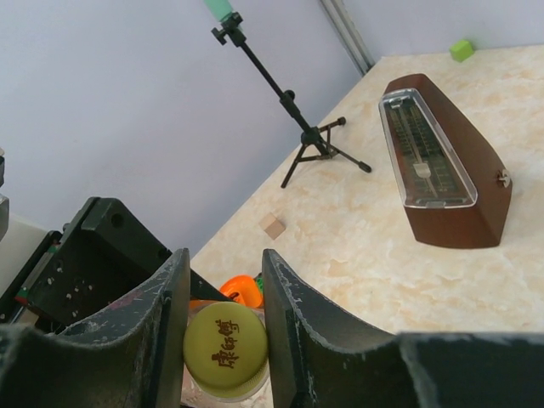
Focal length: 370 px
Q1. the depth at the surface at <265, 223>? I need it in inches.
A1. About 25.9 in from the camera.

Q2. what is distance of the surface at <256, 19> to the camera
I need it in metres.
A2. It's about 0.762 m away.

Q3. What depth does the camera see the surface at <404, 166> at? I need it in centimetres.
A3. 41.5 cm or so.

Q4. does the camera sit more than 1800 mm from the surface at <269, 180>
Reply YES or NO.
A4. NO

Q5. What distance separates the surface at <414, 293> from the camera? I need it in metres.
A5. Close to 0.441 m.

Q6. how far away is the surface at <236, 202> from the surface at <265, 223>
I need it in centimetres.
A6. roughly 21.4 cm

